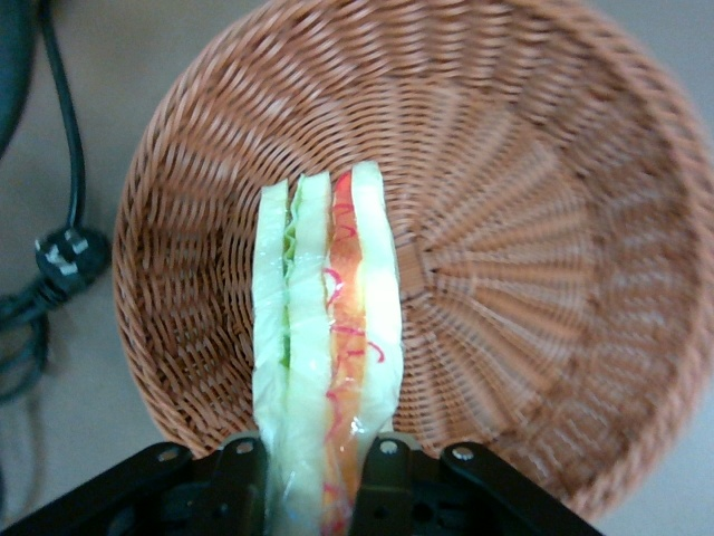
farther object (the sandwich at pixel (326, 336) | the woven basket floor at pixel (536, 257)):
The woven basket floor
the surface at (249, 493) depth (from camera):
94 millimetres
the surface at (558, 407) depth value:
232 millimetres
